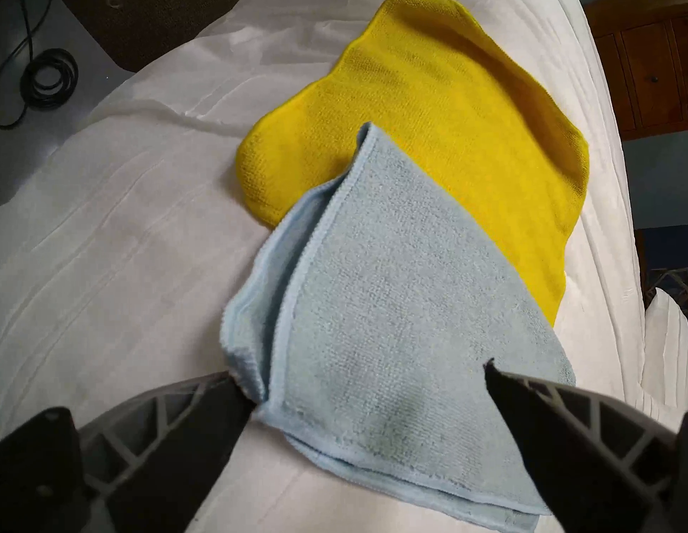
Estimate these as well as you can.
**So how far away from us is the point at (534, 529) in this picture in m? Format: JSON**
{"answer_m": 0.206}

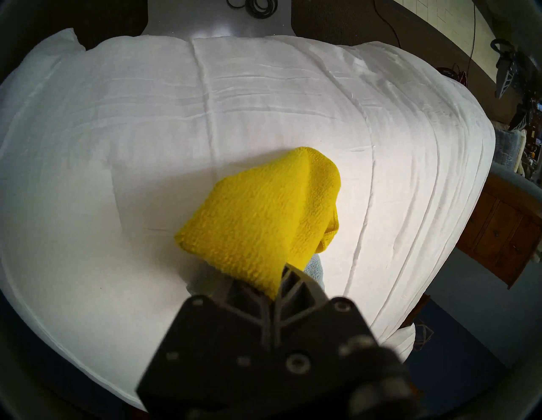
**So how far away from us is the point at (326, 50) in this picture in m? Format: JSON**
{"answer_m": 0.396}

